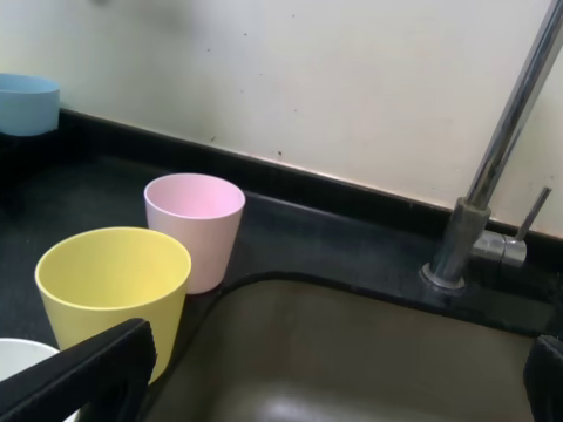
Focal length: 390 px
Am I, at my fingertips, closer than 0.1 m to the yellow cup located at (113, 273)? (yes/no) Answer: No.
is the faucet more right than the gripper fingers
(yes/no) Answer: Yes.
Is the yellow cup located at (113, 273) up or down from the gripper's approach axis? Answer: down
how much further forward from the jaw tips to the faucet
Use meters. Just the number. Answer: 0.255
